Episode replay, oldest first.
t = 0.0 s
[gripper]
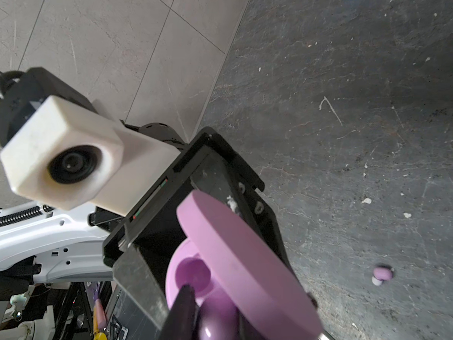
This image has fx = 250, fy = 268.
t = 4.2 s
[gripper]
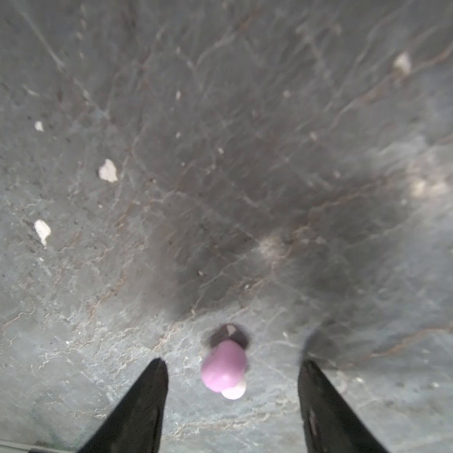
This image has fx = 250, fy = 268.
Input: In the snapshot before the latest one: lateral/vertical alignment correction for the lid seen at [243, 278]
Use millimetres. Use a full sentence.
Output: To aim the arm at the lid seen at [243, 278], jog it 8 millimetres to the right and 27 millimetres up.
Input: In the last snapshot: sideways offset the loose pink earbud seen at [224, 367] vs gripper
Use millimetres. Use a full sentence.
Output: Lining my fingers up with the loose pink earbud seen at [224, 367] takes a sideways move of 3 millimetres to the left.
